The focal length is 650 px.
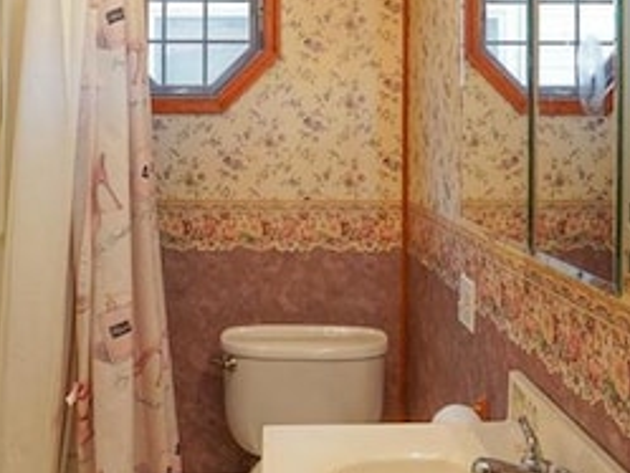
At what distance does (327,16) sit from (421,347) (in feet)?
3.61

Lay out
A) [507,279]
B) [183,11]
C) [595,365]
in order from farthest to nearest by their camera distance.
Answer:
[183,11]
[507,279]
[595,365]

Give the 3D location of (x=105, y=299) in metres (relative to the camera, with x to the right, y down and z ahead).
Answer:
(-0.46, 0.12, 1.41)

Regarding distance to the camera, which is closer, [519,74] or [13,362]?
[519,74]

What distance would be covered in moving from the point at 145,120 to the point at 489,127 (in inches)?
30.1

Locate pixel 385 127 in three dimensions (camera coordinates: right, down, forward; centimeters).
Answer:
(23, -38, 216)

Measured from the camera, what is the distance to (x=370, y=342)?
2090 millimetres

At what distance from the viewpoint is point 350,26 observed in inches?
82.7

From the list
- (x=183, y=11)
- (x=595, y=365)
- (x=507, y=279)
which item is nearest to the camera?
(x=595, y=365)

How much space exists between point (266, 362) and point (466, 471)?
949 millimetres

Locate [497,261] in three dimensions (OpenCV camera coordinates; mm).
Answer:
(365, 37, 1361)

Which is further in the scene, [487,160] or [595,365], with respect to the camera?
[487,160]

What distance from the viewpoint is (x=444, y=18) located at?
1.64 meters

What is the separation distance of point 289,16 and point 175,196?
714mm

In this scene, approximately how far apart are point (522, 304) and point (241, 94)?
1.23 m

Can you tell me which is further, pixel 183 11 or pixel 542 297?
pixel 183 11

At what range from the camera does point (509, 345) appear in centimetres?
132

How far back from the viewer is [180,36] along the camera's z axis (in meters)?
2.14

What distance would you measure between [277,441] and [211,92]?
131 centimetres

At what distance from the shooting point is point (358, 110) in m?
2.15

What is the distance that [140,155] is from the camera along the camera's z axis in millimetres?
1439

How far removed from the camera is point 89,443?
1478mm

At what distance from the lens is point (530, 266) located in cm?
118
